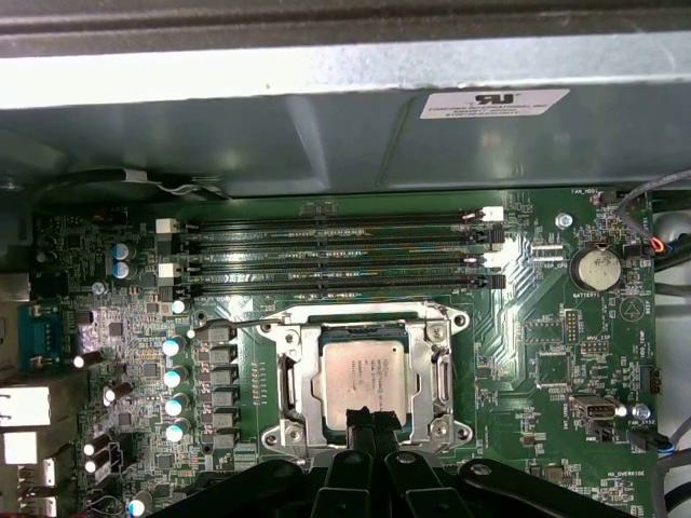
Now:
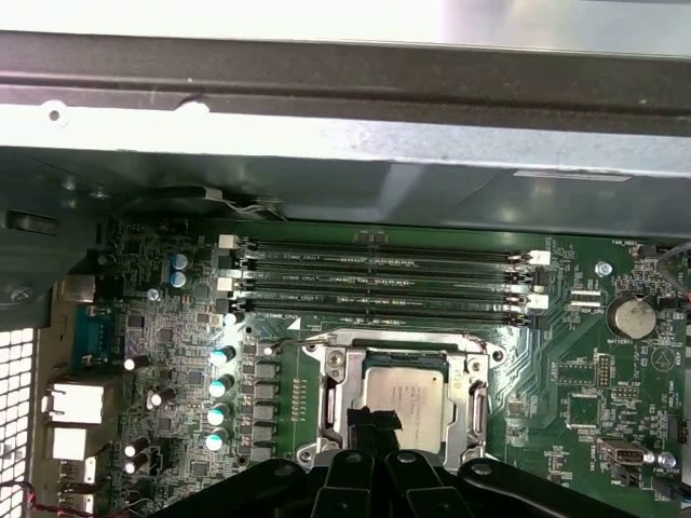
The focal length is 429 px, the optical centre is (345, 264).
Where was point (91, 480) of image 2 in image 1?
[51, 483]
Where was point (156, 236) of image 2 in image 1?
[95, 228]
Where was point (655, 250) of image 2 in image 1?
[616, 196]
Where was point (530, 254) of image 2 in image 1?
[483, 211]
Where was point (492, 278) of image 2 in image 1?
[447, 240]
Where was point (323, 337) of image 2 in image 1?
[277, 316]
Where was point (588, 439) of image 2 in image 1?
[560, 398]
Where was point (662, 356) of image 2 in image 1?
[631, 306]
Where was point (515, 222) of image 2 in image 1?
[466, 179]
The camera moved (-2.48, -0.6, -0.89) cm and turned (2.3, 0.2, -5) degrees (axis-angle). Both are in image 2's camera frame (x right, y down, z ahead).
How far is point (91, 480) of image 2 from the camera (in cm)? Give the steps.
In image 1: (51, 483)
Lens distortion: small
With the camera's turn undone = (51, 483) rotated by (-2.3, -0.2, 5) degrees = (24, 478)
Shift in x = 24 - 91 = -67 px
Pixels from centre = 24 - 345 = -321 px
Depth = (focal length × move right - pixels from centre × move ahead) / shift = (429 × (-2.48) - (-321) × (-0.89)) / (-67) = (-1063.92 - 285.69) / (-67) = -1349.61 / (-67) = 20.1 cm
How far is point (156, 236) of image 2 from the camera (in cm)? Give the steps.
In image 1: (95, 228)
Lens distortion: small
With the camera's turn undone = (95, 228) rotated by (-2.3, -0.2, 5) degrees = (97, 224)
Shift in x = 97 - 156 = -59 px
Pixels from centre = 97 - 345 = -248 px
Depth = (focal length × move right - pixels from centre × move ahead) / shift = (429 × (-2.48) - (-248) × (-0.89)) / (-59) = (-1063.92 - 220.72) / (-59) = -1284.64 / (-59) = 21.8 cm
